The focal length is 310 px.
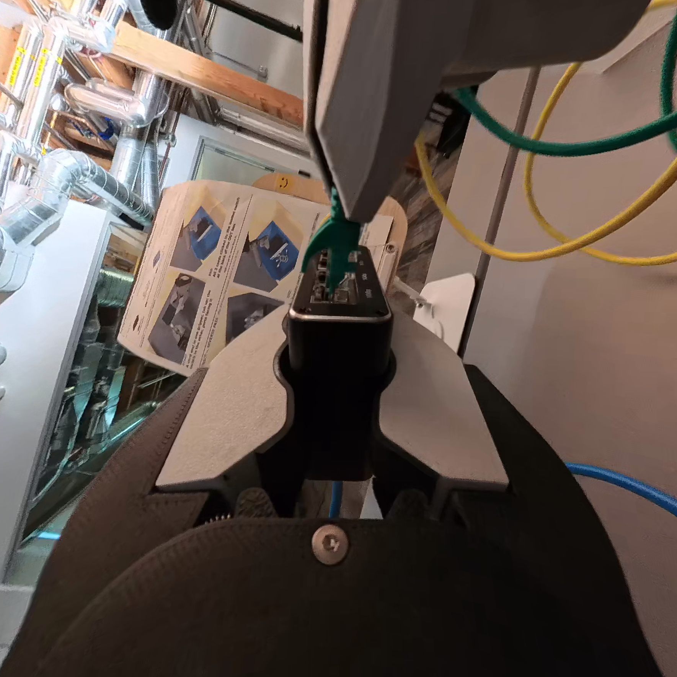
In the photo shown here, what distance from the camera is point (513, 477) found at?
2.53 inches

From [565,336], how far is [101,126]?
4041 millimetres

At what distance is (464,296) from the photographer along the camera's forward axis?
441 mm

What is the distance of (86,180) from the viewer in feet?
7.568

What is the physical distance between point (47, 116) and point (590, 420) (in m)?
4.062

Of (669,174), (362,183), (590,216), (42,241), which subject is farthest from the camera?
(42,241)

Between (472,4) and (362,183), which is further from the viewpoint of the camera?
(362,183)

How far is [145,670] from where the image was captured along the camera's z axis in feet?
0.131

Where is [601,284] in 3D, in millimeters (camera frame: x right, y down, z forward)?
(224, -47, 259)

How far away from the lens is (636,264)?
22.7 centimetres

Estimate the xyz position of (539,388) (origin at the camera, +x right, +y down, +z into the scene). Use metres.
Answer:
(0.190, 0.047, 0.292)

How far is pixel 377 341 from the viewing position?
0.081 meters

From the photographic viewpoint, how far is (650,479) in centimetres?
19.8

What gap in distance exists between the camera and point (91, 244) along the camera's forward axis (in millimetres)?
2346

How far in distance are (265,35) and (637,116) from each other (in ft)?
19.436

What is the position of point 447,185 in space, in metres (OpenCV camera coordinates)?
(0.832, -1.167, 2.305)

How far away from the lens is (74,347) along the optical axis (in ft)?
7.936

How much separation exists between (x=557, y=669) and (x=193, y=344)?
458mm

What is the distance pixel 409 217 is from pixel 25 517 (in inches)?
159.72

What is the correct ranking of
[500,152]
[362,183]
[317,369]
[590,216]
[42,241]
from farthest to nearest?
1. [42,241]
2. [500,152]
3. [590,216]
4. [317,369]
5. [362,183]

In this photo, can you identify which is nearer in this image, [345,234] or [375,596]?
[375,596]

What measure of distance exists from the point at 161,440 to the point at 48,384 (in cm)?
313.6

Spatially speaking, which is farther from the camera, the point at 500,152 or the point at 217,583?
the point at 500,152
